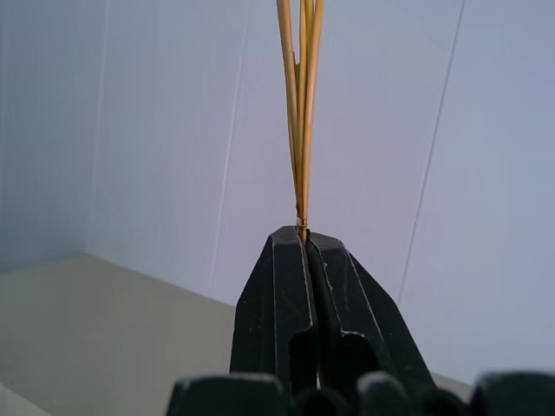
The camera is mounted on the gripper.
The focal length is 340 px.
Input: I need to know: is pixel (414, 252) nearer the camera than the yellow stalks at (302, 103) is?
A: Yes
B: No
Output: B
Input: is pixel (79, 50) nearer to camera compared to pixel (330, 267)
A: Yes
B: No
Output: B
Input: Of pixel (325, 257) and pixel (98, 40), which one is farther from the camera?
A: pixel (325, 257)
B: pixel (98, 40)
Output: B
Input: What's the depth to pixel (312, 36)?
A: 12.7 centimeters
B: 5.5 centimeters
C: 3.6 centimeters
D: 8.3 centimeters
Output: D
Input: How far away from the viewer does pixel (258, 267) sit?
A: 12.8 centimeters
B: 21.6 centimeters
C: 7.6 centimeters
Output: C
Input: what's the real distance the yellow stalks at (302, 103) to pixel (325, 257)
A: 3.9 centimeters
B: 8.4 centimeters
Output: A
